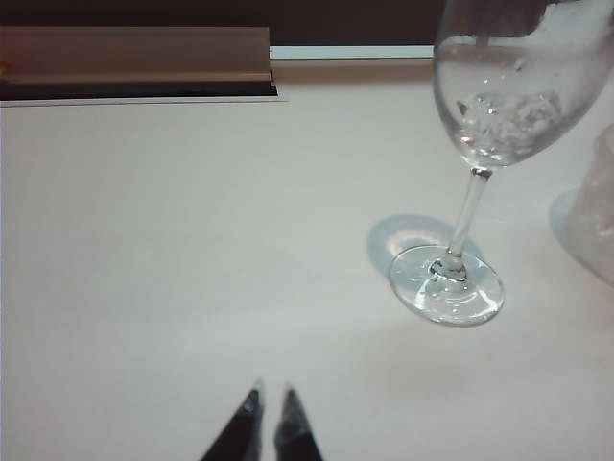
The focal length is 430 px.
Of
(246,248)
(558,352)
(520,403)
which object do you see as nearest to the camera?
(520,403)

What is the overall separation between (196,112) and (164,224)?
0.204 m

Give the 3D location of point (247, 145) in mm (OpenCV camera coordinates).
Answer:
(-66, -85, 431)

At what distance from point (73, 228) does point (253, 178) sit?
0.476 ft

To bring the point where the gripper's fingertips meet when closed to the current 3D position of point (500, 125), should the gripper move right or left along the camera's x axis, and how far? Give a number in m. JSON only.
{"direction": "right", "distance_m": 0.093}

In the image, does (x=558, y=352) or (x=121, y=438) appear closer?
(x=121, y=438)

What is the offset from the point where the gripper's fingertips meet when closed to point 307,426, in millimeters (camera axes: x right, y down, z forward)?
(6, 55, 114)

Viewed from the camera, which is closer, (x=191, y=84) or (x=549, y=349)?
(x=549, y=349)

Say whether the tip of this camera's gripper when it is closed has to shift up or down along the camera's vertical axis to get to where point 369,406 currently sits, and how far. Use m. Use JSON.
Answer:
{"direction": "down", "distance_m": 0.050}

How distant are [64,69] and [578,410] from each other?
637 mm

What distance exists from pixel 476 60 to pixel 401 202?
0.604 ft

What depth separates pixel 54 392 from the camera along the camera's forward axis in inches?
8.59

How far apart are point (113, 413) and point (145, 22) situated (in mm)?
529

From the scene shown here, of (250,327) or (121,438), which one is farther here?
(250,327)

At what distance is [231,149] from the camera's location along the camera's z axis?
424 millimetres

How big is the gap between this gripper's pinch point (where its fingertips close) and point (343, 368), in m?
0.148

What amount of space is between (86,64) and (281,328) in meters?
0.488

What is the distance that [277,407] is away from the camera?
21.7 cm

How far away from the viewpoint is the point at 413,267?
29.5 centimetres

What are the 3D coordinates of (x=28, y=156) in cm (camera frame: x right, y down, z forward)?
(-26.0, -6.8, 39.6)

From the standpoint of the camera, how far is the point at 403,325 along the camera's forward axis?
26.1cm

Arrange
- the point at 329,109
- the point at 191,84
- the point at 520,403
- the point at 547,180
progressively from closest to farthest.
the point at 520,403
the point at 547,180
the point at 329,109
the point at 191,84

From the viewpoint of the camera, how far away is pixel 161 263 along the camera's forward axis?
294mm

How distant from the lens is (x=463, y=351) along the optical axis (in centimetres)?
24.8

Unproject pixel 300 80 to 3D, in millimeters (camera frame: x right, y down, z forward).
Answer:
(-19, -201, 580)

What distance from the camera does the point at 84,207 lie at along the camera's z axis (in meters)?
0.339

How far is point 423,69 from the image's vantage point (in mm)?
639
